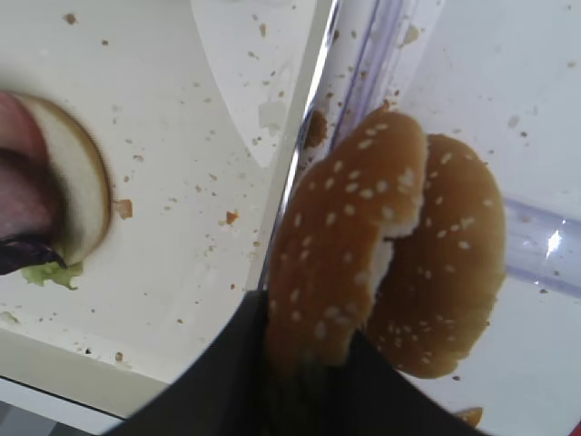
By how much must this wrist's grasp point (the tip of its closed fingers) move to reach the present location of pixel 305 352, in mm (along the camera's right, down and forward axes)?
(3, -5, -36)

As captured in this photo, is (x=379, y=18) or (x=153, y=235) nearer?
(x=379, y=18)

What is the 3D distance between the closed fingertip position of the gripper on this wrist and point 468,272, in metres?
0.052

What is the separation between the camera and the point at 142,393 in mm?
262

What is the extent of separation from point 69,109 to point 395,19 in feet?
0.498

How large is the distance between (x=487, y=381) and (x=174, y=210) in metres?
0.185

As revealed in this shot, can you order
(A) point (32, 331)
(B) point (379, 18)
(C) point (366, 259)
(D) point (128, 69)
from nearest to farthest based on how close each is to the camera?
(C) point (366, 259) → (B) point (379, 18) → (D) point (128, 69) → (A) point (32, 331)

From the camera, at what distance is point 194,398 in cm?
7.1

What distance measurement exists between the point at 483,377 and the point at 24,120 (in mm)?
254

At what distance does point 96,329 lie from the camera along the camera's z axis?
0.855ft

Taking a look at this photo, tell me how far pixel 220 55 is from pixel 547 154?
144 millimetres

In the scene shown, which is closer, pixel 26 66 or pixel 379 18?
pixel 379 18

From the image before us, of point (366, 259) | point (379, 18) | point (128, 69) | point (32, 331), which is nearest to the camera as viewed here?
point (366, 259)

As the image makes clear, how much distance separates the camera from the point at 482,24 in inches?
6.78

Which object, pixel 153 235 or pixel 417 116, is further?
pixel 153 235

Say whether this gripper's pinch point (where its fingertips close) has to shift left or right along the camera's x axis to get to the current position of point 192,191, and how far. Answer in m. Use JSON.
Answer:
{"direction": "left", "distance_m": 0.049}

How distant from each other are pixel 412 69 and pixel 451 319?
0.103 meters

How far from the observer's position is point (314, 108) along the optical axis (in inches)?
7.68

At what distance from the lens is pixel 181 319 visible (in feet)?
0.814

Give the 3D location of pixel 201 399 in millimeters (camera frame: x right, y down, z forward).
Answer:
(-14, 31, 71)

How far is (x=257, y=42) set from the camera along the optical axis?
0.185 meters

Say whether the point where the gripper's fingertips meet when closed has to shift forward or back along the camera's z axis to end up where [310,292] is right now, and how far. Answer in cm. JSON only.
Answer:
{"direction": "back", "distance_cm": 3.6}

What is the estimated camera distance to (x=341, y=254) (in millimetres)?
82

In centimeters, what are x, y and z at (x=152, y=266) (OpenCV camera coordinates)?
(-7.5, 3.3, 23.7)

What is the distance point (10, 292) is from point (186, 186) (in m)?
0.135

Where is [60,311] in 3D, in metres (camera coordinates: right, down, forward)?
(-0.135, 0.062, 0.259)

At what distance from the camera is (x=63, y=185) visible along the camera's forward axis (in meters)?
0.211
